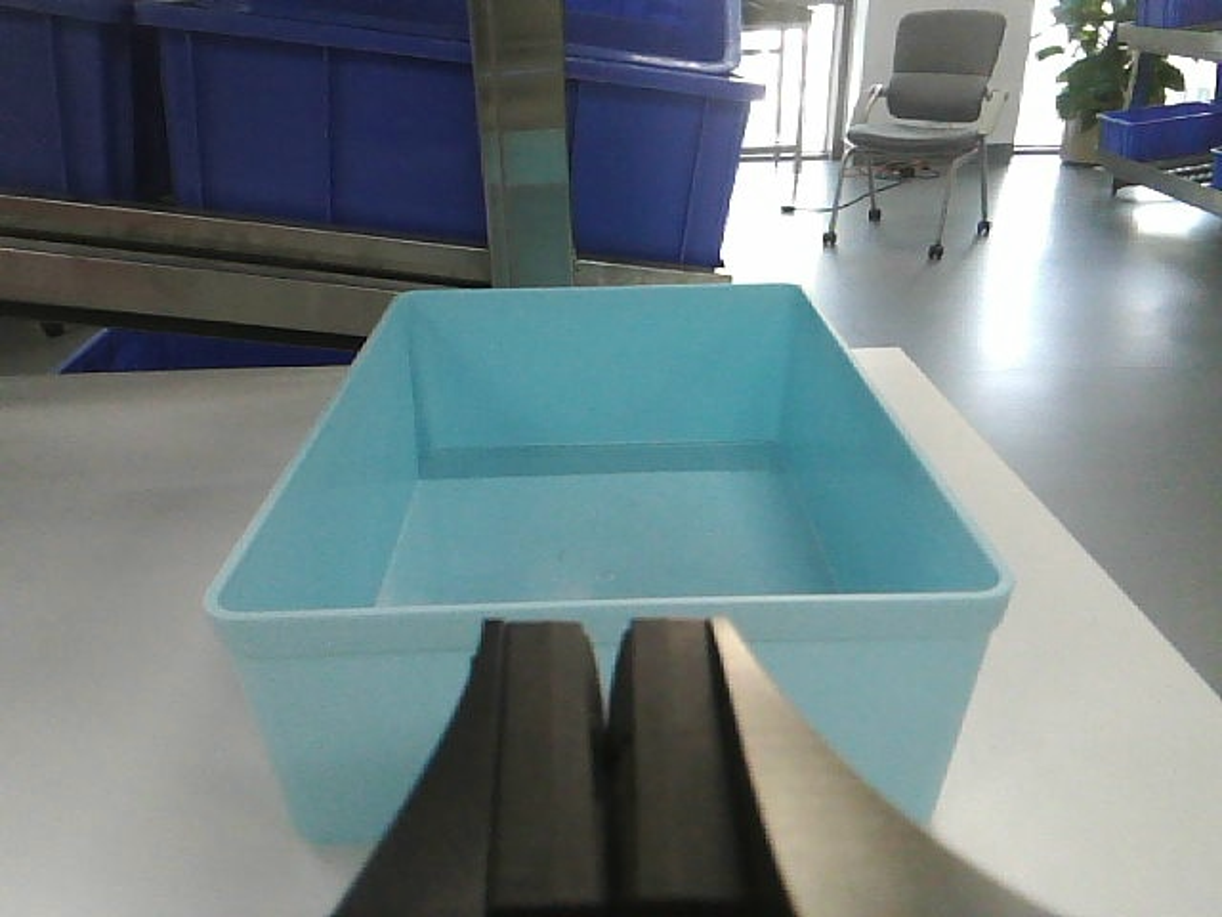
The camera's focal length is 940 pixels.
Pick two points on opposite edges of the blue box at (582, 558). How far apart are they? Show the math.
Actual span ≈ 24.0 cm
Opposite edges: (221, 573), (982, 543)
Span in pixels = sqrt((982 - 221)^2 + (573 - 543)^2) = 762 px
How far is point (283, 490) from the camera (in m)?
0.34
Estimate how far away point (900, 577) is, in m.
0.37
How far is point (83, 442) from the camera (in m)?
0.62
